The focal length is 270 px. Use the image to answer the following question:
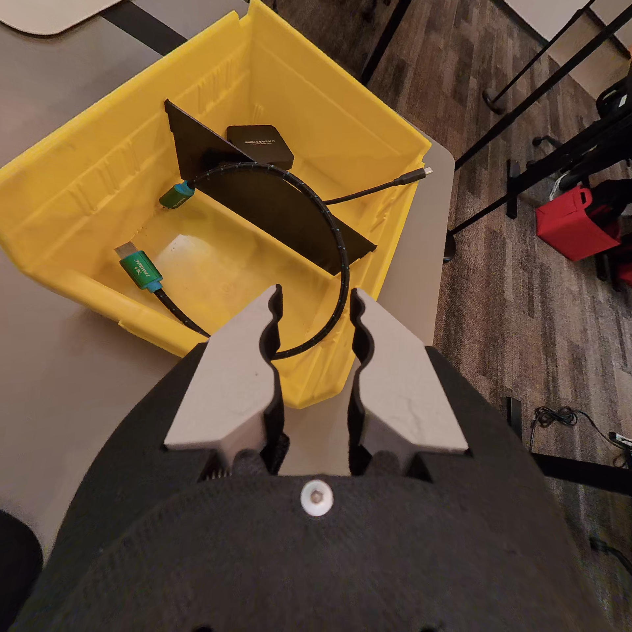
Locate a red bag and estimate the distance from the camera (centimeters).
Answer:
(578, 225), 174.9 centimeters

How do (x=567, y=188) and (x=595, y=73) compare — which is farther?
(x=595, y=73)

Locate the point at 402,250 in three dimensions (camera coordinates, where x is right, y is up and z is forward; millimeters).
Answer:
(120, 90, 366)

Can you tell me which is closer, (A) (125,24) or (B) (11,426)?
(B) (11,426)

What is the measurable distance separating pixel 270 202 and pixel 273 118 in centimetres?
14.3

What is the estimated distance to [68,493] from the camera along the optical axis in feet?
0.595

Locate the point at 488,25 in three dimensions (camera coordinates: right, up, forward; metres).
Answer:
(1.728, 2.910, 2.659)

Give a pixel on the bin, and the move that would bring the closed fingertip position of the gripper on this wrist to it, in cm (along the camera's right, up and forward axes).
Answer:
[307,89], offset (-0.9, 21.9, 12.1)

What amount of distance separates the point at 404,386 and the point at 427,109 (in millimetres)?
2374

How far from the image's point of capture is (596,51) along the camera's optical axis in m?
3.519

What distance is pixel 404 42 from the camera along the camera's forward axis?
1.934 meters

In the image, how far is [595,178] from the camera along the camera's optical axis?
2552mm

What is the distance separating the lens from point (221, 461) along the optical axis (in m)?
0.064

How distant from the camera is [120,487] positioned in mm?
54

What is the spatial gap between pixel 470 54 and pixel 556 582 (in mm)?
3533

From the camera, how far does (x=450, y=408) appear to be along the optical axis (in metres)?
0.071

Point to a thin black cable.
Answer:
[410, 176]

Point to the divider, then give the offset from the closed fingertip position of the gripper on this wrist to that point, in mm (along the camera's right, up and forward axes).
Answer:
(273, 212), offset (-40, 83, 98)

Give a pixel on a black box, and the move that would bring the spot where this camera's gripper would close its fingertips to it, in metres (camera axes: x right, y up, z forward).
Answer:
[260, 143], offset (-0.063, 0.177, 0.143)

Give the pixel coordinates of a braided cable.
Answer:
(342, 246)

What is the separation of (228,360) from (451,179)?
519 mm

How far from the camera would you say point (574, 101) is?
3.056m
